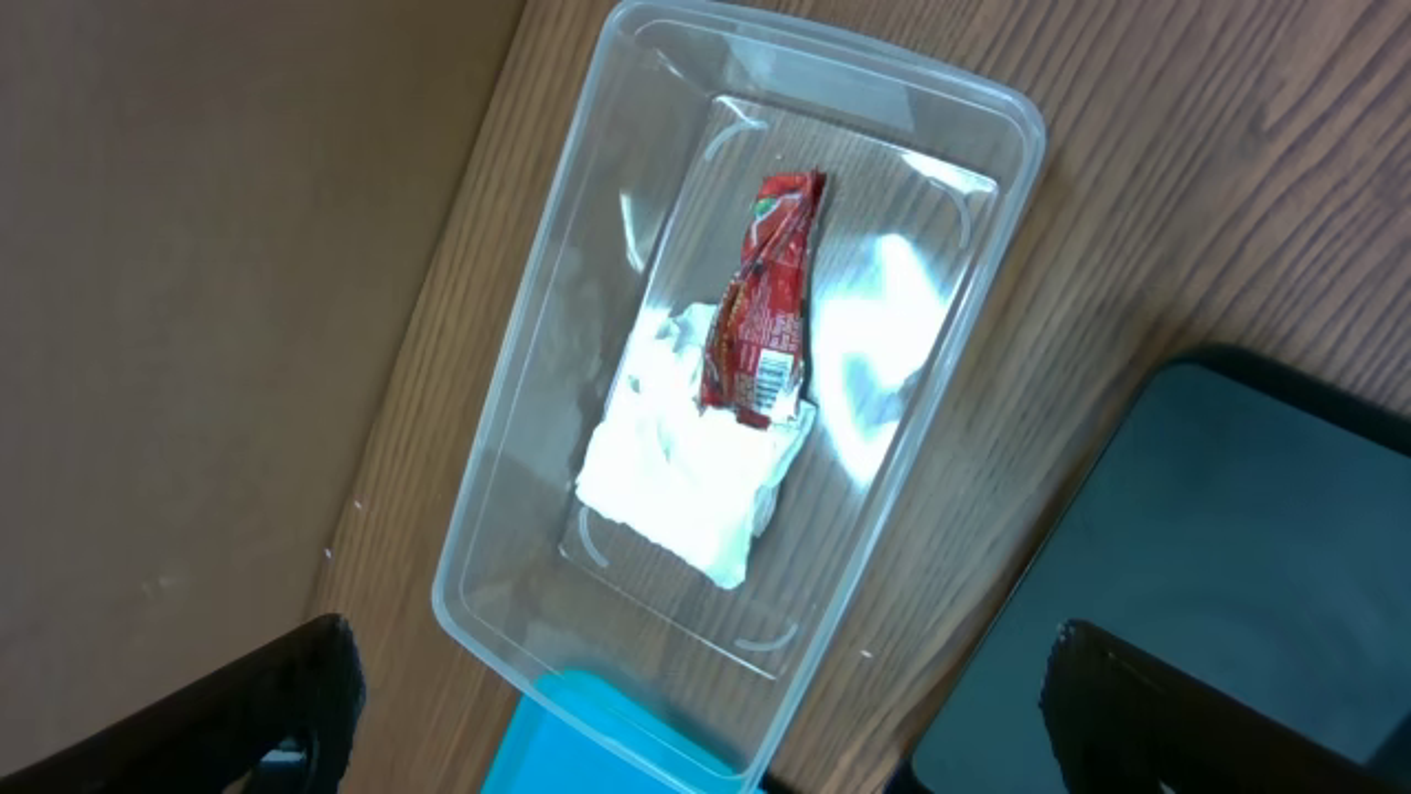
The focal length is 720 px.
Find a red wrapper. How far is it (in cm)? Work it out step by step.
Location: (768, 298)
Endpoints: (747, 423), (780, 174)
Span in pixels = √((780 − 747)² + (423 − 174)²) = 251 px
Actual span ≈ 12.9 cm
Depth = focal length × actual span / span in pixels = 720 × 12.9 / 251 = 37.0 cm
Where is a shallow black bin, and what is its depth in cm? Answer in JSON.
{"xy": [1235, 576], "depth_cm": 31.4}
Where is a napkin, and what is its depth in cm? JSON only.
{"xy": [686, 462], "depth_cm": 38.6}
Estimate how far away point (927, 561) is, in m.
0.367
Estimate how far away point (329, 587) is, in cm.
53.8
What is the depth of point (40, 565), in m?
0.348
